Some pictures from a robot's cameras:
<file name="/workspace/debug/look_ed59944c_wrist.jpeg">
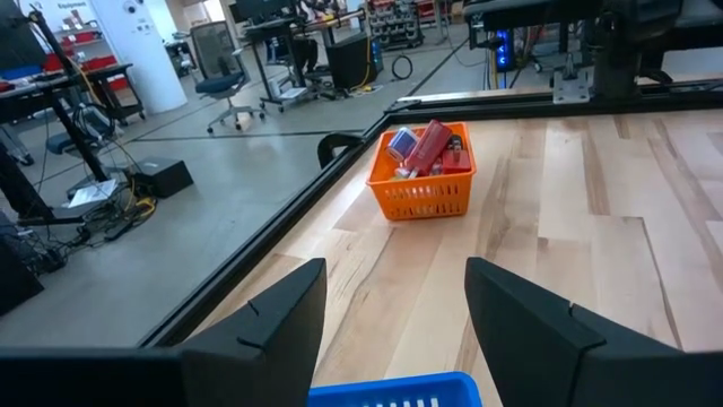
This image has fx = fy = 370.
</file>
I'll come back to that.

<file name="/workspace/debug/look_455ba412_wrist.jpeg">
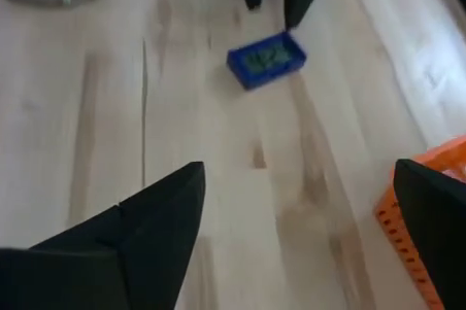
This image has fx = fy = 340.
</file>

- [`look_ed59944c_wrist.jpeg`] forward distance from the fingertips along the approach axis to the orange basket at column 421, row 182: 26.5 cm
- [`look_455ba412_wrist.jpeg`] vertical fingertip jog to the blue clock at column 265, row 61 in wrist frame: Up 0.5 cm
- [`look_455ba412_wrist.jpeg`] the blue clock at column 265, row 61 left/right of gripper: Left
